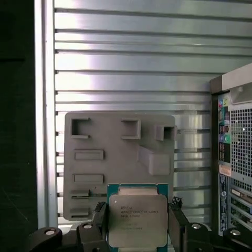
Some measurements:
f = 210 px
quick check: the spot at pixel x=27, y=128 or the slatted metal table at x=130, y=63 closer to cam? the slatted metal table at x=130, y=63
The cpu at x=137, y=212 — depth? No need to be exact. 15 cm
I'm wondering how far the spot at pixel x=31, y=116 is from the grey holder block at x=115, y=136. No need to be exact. 93 cm
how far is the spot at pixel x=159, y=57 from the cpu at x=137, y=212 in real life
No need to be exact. 35 cm
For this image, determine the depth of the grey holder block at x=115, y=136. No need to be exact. 41 cm
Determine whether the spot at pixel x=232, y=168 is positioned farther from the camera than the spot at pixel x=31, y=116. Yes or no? no
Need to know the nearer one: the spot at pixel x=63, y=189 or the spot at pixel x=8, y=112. the spot at pixel x=63, y=189
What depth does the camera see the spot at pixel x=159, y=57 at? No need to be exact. 43 cm
